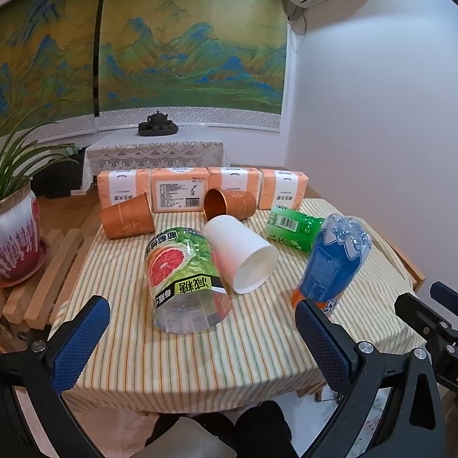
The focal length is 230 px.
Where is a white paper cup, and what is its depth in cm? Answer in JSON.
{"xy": [238, 252], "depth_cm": 26.0}
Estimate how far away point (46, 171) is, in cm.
120.2
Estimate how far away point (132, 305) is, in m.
0.263
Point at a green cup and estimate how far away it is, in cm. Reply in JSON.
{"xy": [293, 226], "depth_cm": 35.0}
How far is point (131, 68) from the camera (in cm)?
129.8
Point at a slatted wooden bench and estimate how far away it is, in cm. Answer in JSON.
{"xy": [29, 285], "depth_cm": 29.3}
